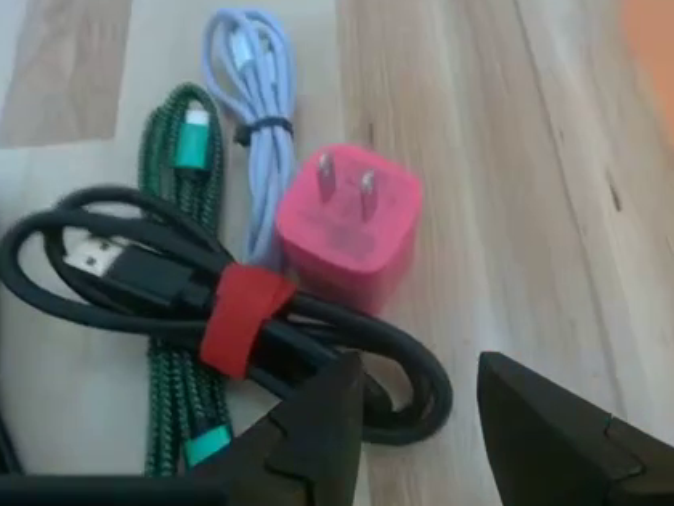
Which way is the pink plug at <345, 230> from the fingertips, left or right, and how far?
Close to 1.8 centimetres left.
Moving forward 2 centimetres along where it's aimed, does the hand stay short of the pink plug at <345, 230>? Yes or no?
yes
